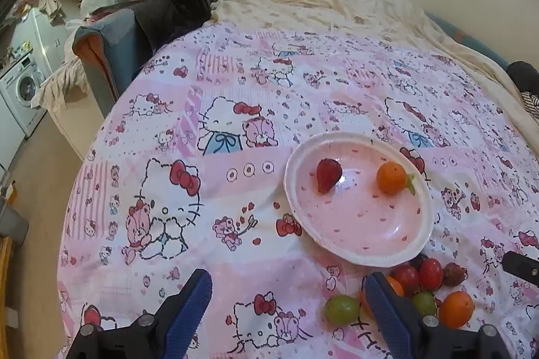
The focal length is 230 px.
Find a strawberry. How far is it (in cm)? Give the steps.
Pixel: (327, 173)
Edge pixels: (329, 158), (329, 192)
Apparent size = 192 - 158 = 34 px
Real size ~ 4.1 cm
Distance = focal length * real size / apparent size = 230 * 4.1 / 34 = 27.7 cm
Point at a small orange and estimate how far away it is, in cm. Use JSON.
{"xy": [391, 177], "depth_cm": 27.4}
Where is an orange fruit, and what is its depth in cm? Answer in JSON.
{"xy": [455, 309], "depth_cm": 18.3}
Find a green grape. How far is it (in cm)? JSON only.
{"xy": [341, 309], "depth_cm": 19.4}
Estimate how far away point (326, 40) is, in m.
0.56
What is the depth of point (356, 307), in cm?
19.9
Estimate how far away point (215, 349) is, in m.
0.17
